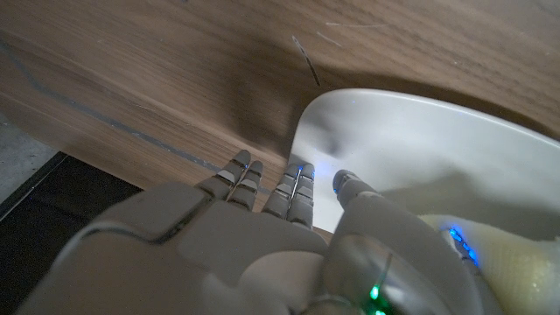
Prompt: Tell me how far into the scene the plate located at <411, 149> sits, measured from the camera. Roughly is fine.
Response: 12 cm

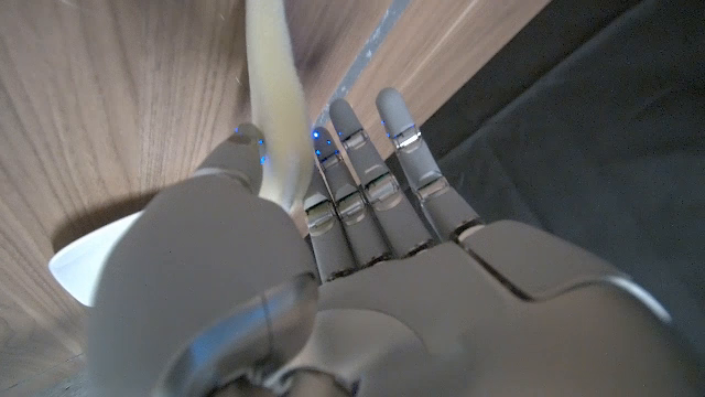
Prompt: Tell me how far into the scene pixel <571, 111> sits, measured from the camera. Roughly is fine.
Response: 35 cm

